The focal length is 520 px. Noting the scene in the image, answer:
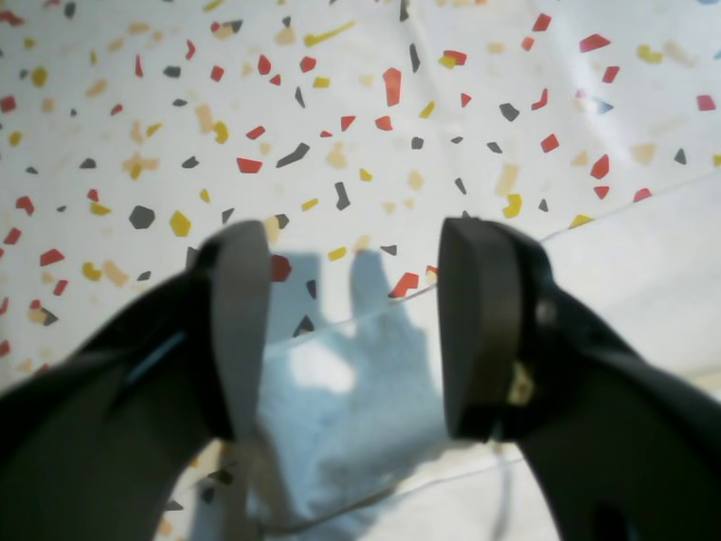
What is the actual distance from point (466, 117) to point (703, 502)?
0.761ft

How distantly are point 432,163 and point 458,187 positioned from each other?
0.71 inches

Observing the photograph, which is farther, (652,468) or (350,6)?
(350,6)

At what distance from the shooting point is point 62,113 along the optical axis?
1.002 ft

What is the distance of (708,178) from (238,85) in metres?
0.24

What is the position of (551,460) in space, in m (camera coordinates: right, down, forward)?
(0.032, 0.032, 0.084)

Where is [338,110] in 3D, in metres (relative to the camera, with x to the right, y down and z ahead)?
(-0.011, -0.084, 0.275)

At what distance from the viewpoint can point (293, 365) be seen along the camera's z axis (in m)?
0.26

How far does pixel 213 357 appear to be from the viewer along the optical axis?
8.8 centimetres

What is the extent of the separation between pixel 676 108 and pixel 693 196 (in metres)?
0.04

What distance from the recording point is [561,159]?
0.820 ft

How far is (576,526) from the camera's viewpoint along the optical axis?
3.06 inches

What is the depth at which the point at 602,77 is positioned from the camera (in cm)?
25.3

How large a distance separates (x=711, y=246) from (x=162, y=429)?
0.802 feet

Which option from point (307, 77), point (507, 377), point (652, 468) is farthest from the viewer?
point (307, 77)

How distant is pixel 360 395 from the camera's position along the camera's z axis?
24.8cm

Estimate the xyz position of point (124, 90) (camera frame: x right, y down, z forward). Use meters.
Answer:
(-0.135, -0.103, 0.301)

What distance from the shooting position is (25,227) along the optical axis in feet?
0.97

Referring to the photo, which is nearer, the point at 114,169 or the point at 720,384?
the point at 720,384

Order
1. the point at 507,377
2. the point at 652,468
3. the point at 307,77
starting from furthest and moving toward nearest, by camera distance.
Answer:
the point at 307,77
the point at 507,377
the point at 652,468

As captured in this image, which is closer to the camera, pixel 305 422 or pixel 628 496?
pixel 628 496

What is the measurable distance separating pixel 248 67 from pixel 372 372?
0.18m

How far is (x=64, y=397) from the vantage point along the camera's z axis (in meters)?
0.06
